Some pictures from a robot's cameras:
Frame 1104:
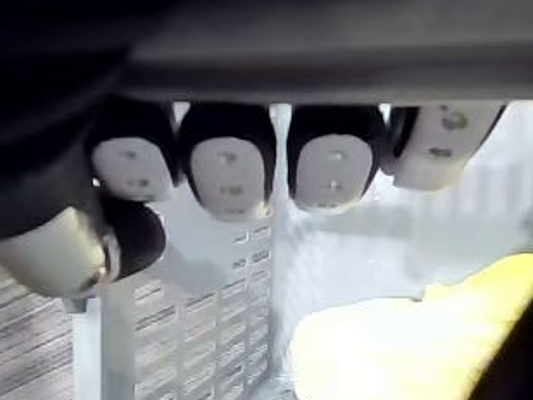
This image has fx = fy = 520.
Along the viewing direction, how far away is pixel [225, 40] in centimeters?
6.8 cm
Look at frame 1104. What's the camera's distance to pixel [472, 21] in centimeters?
6.1 cm
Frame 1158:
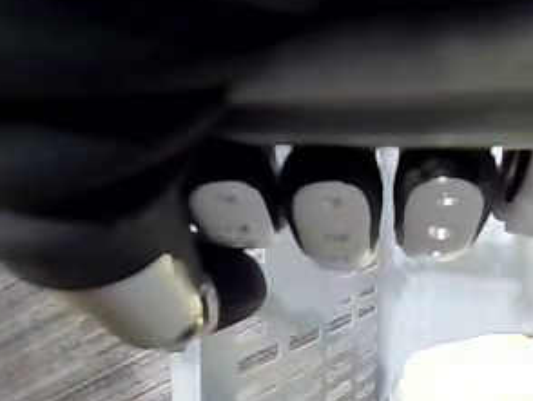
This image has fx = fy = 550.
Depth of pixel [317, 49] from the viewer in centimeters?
7.0 cm
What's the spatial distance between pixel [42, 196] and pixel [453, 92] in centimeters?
4.9 cm
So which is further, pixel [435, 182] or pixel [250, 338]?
pixel [250, 338]
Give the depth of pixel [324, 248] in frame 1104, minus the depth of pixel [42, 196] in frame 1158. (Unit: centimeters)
29.5 cm
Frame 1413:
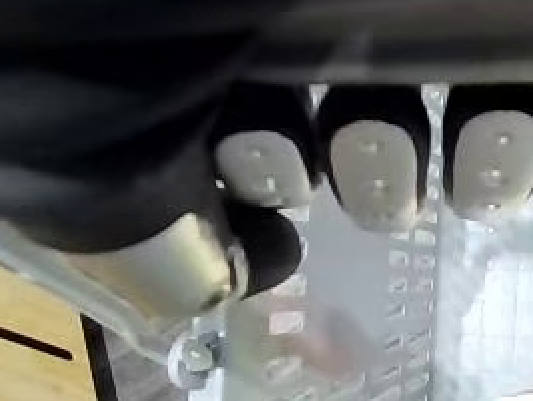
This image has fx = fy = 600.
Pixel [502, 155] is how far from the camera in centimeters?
8.4 cm
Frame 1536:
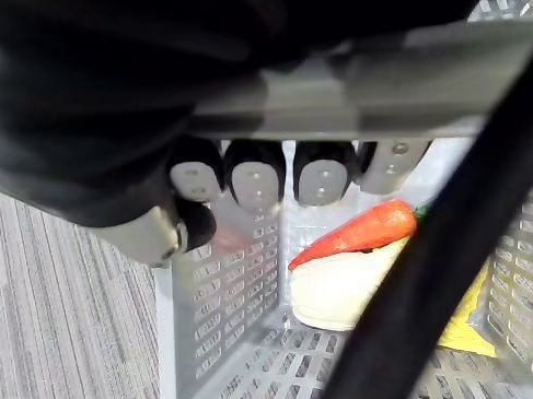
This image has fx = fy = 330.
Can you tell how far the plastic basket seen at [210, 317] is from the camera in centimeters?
24.6 cm
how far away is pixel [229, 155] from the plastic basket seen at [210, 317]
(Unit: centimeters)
19.1 cm
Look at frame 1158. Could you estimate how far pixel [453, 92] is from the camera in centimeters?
6.6 cm
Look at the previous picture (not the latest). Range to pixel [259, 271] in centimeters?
11.6 cm
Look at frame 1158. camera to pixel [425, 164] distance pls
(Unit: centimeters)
8.3 cm
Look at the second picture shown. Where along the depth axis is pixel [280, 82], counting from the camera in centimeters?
7.3 cm
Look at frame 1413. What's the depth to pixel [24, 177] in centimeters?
7.3 cm
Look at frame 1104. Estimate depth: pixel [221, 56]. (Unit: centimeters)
7.0 cm
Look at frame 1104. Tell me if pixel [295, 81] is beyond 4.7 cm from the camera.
yes
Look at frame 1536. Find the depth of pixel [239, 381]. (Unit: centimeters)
25.4 cm
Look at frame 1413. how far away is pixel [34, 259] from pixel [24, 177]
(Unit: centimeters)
4.2 cm
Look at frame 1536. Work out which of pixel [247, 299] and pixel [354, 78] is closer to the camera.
pixel [354, 78]
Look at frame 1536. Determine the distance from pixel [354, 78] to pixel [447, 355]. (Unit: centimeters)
30.0 cm
